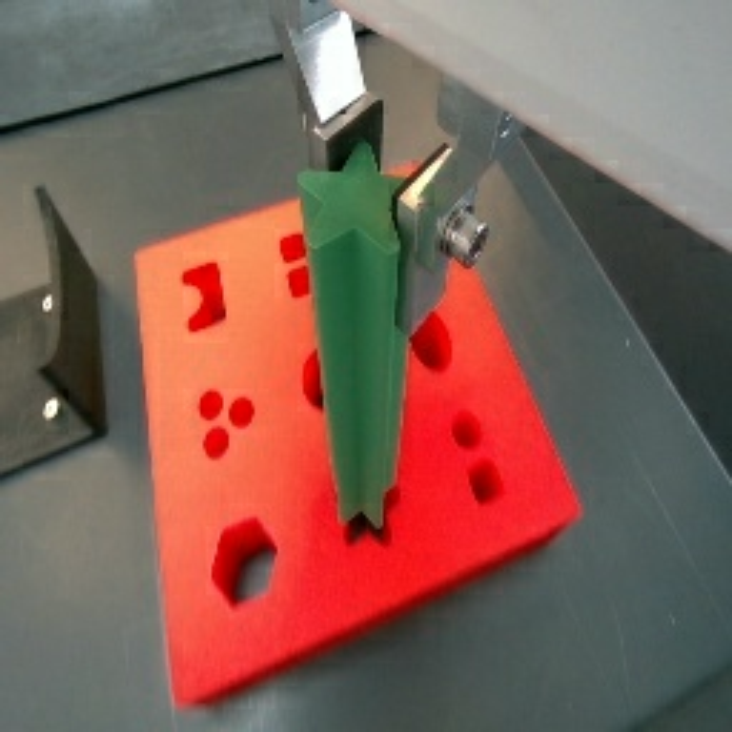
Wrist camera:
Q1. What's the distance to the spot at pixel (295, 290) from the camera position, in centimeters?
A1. 32.6 centimeters.

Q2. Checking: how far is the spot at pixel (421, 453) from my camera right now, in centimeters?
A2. 26.4 centimeters.

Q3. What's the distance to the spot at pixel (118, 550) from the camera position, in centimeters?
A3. 28.9 centimeters.

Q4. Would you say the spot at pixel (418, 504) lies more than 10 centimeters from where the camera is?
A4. Yes.

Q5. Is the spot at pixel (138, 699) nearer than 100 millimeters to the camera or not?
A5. No.

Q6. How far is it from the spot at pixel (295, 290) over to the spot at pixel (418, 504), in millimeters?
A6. 147 millimeters.

